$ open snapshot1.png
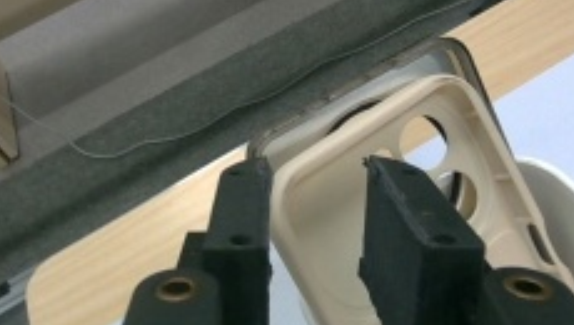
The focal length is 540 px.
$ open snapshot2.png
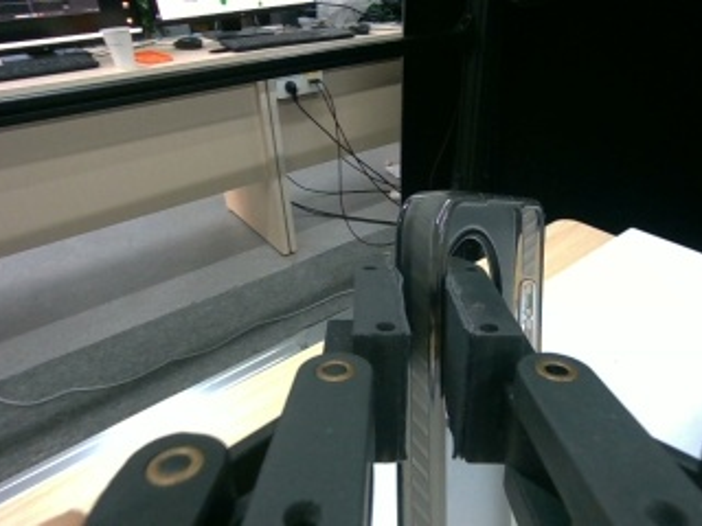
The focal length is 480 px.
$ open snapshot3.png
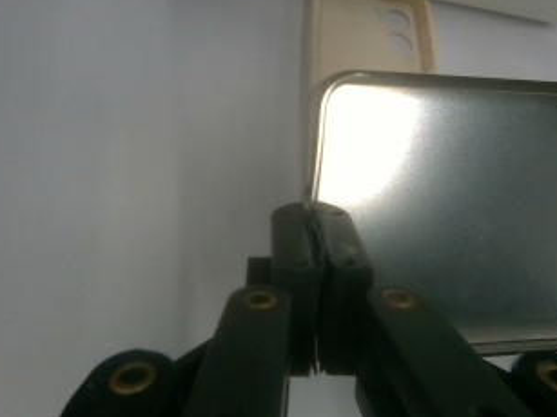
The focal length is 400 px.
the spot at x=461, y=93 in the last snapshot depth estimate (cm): 9.1
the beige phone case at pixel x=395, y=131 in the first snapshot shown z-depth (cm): 16.6
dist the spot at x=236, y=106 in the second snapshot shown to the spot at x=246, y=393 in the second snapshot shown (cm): 127.8
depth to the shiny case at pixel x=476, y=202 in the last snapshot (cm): 10.0
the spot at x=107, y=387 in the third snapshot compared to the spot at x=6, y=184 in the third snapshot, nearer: spot at x=107, y=387 in the third snapshot
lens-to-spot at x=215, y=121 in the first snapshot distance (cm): 149.1
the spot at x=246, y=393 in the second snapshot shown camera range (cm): 45.1
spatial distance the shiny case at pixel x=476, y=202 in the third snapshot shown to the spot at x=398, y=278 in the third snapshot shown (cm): 2.7
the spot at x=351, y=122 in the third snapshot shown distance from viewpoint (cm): 9.0
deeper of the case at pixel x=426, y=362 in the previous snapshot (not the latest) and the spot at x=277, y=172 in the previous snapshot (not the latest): spot at x=277, y=172 in the previous snapshot (not the latest)
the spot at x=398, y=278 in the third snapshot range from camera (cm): 10.3
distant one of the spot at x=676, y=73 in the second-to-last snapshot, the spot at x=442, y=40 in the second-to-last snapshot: spot at x=442, y=40 in the second-to-last snapshot
